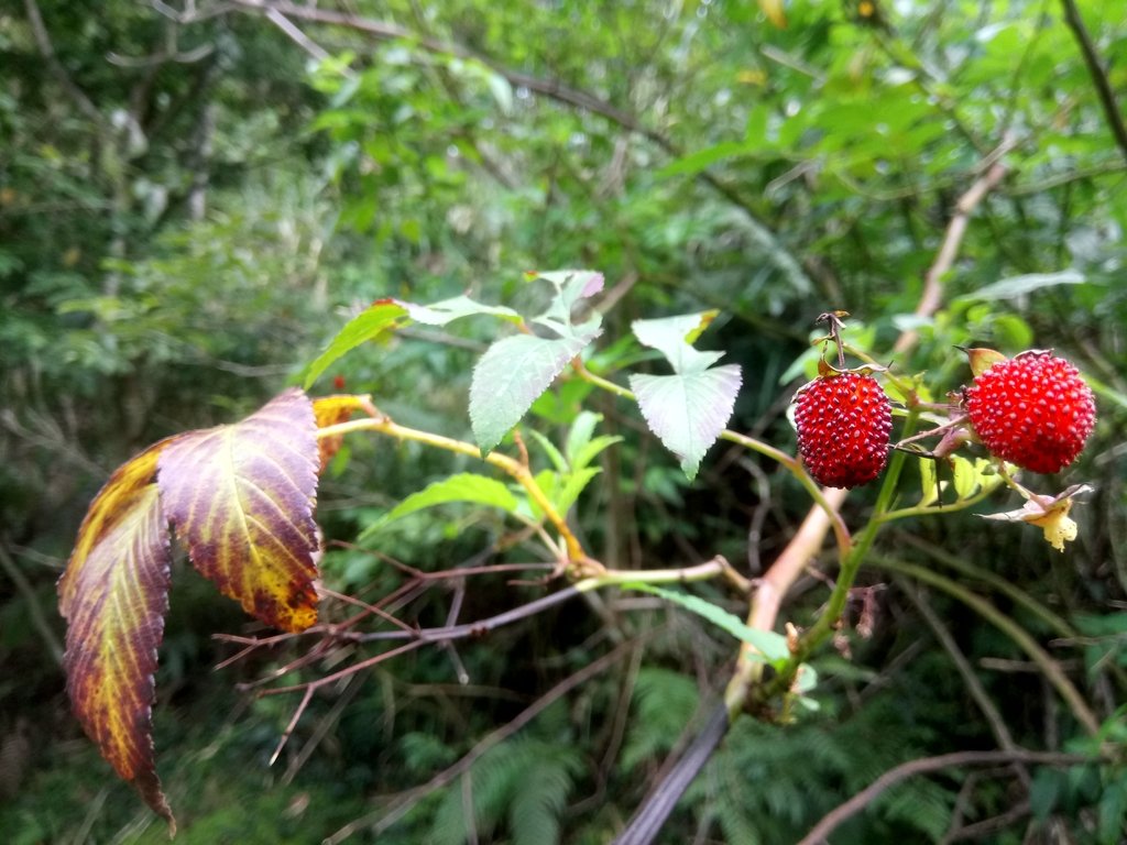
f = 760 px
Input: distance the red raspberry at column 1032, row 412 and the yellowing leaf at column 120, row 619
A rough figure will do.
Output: roughly 14 cm
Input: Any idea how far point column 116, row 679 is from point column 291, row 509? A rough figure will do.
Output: Close to 4 cm.
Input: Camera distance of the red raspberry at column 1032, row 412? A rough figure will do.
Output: I'd say 11 cm.
